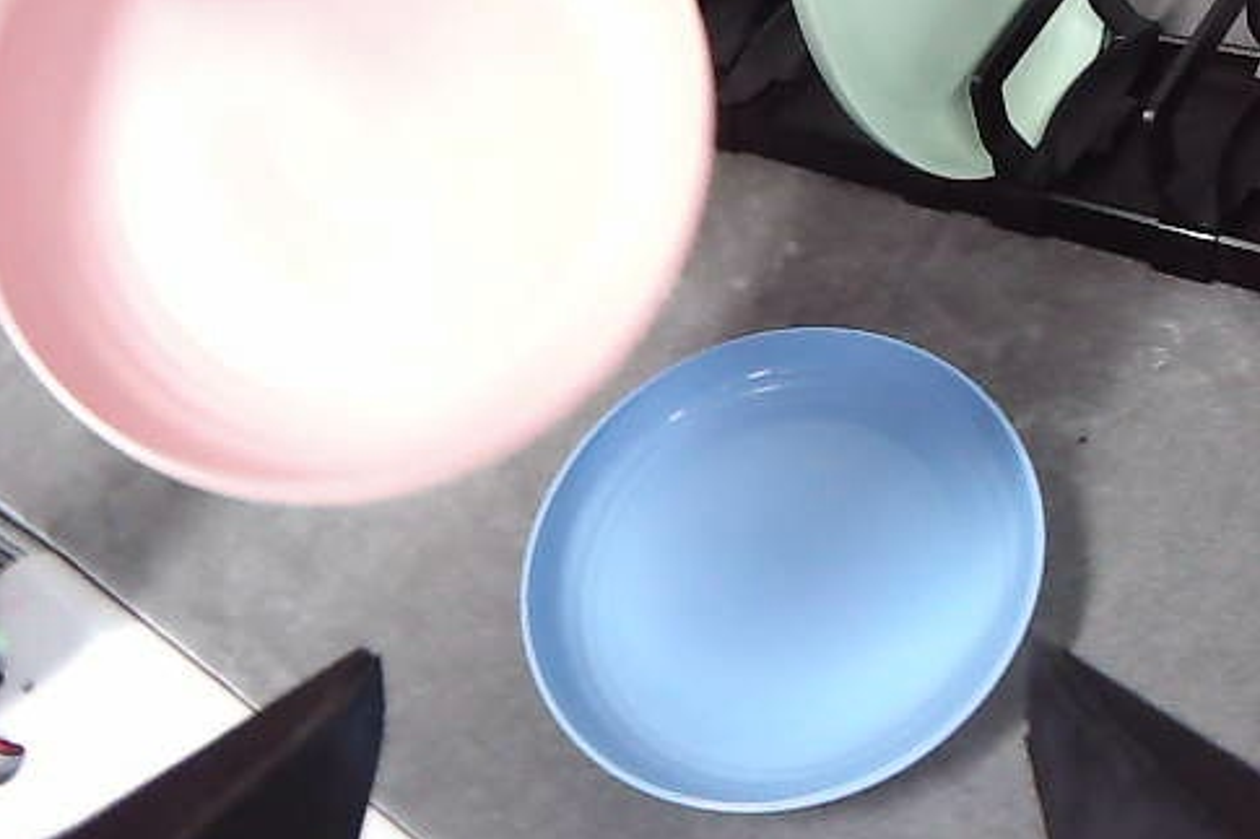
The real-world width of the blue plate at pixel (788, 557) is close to 194 mm.
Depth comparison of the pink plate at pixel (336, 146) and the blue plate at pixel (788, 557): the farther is the blue plate.
